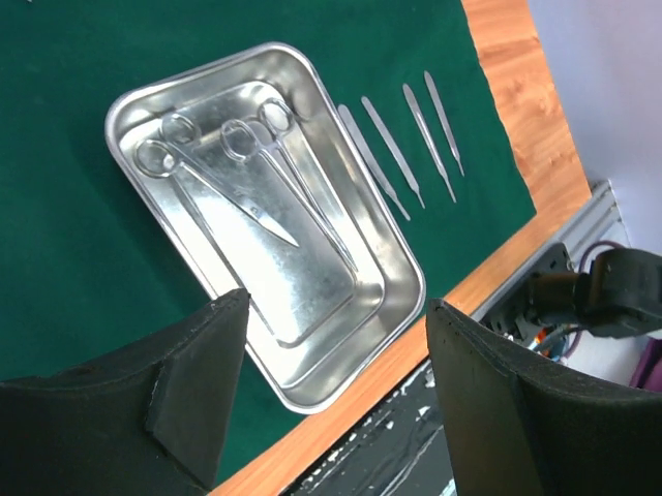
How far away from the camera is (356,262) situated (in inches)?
14.33

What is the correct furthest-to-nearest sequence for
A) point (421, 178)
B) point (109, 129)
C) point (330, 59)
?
1. point (421, 178)
2. point (330, 59)
3. point (109, 129)

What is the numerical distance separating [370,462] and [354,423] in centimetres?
4.1

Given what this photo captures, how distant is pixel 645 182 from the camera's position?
2.105ft

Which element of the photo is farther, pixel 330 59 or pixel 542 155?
pixel 542 155

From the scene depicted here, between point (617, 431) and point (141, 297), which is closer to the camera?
point (617, 431)

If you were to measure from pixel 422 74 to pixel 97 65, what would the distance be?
1.022ft

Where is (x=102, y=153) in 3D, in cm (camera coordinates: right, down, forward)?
(-15.2, -6.4, 25.9)

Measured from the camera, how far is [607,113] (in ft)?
2.060

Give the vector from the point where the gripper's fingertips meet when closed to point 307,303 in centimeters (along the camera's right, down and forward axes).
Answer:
(-2.4, 2.4, 18.4)

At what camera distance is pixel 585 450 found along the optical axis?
0.182 ft

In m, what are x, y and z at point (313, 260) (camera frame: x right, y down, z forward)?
(-0.020, 0.008, 0.340)

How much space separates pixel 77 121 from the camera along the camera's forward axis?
0.253m

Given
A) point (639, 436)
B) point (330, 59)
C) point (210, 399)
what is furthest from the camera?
point (330, 59)

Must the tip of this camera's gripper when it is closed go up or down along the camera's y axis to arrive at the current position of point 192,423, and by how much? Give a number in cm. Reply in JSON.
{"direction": "down", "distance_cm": 2.1}

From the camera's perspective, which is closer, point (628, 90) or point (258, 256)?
point (258, 256)

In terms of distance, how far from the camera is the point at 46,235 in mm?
239

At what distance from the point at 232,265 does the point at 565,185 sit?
1.671 feet

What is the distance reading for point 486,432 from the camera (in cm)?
8.5

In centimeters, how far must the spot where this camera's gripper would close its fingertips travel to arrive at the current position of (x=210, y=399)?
5.8

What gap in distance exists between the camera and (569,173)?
595 millimetres

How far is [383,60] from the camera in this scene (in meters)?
0.404

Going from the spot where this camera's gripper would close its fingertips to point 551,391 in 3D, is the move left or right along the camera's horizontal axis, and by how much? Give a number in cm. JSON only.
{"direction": "right", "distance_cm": 3.4}

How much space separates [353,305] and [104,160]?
0.220 metres

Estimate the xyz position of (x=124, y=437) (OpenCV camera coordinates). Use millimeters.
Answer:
(-34, 30, 64)

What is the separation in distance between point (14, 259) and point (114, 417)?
0.749 ft

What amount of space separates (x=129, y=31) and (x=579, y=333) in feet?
1.988
